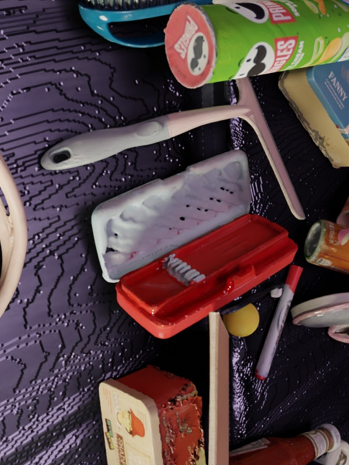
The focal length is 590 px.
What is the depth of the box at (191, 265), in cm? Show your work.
Opposite edges: (125, 312), (279, 225)
Real size ≈ 17.2 cm
Apparent size = √((279 - 125)² + (312 - 225)²) = 177 px
Depth = focal length × real size / apparent size = 590 × 17.2 / 177 = 57.3 cm
